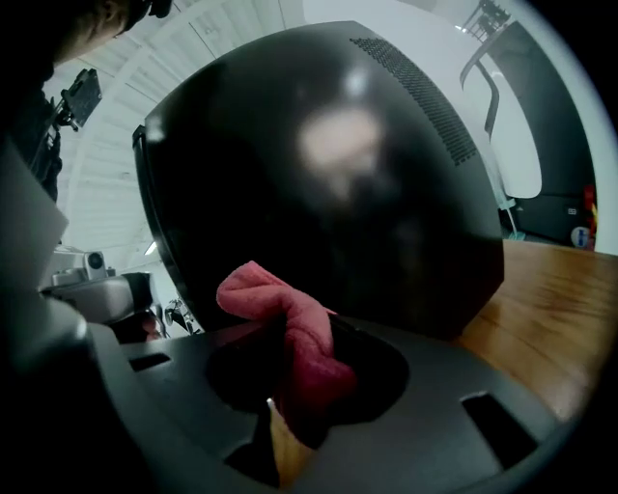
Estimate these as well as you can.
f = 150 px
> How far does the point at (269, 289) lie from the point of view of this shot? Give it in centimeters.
about 10.5 cm
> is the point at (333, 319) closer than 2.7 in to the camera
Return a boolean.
false
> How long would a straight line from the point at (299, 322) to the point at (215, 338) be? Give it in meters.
about 0.048 m
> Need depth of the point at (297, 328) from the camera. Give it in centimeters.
about 8.0 cm
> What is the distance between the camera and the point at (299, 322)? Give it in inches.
about 3.2 in
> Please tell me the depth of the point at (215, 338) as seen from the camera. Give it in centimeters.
about 6.2 cm
